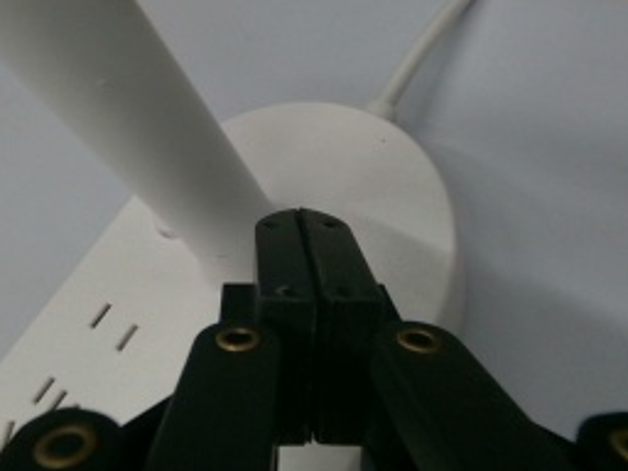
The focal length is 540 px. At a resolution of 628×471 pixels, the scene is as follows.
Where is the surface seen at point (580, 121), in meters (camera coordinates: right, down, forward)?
(0.076, -0.033, 0.163)

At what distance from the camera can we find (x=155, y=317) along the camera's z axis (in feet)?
0.445

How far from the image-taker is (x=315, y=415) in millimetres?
77

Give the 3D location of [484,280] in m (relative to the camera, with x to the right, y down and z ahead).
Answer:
(0.044, 0.012, 0.148)

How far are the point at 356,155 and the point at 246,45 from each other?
11.2cm

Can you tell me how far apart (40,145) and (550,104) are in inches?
8.45

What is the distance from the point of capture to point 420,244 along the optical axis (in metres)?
0.125

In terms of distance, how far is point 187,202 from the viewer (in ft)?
0.343

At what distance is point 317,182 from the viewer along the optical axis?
0.143m

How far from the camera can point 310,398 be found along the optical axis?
0.076 m

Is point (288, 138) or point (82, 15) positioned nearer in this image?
point (82, 15)

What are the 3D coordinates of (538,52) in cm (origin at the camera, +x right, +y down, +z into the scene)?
(7.1, -5.9, 18.0)

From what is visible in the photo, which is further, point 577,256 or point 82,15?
point 577,256

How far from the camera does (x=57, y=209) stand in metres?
0.214

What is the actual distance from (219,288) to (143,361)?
0.087 ft

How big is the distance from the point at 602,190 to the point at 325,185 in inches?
2.88

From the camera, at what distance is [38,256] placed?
20.4 centimetres

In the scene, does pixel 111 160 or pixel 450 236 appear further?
pixel 450 236

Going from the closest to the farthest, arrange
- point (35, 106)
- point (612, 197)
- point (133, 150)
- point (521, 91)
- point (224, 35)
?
1. point (133, 150)
2. point (612, 197)
3. point (521, 91)
4. point (224, 35)
5. point (35, 106)

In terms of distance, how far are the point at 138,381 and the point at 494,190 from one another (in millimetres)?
111

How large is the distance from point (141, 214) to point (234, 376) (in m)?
0.107

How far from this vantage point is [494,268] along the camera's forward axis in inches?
5.87

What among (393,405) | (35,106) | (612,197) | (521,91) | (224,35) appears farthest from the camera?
(35,106)
